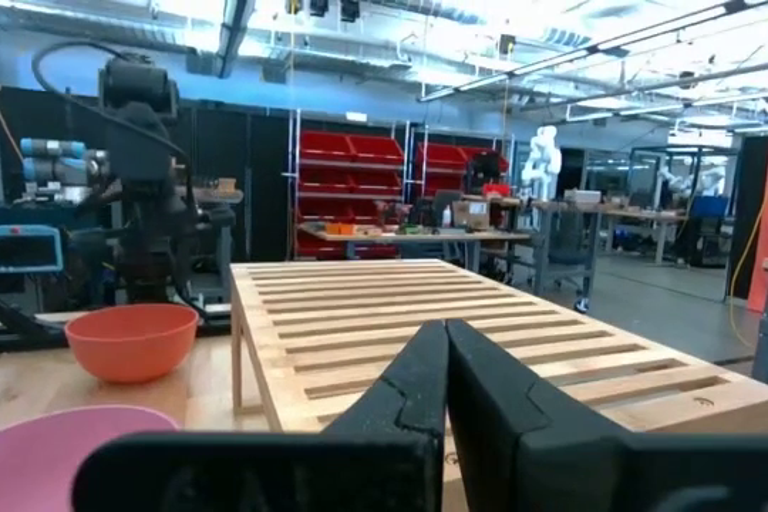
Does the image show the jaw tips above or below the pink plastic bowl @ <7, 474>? above
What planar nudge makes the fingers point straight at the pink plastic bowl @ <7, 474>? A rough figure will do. left 12in; down 8in
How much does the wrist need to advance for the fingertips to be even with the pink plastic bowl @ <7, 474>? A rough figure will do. 6in
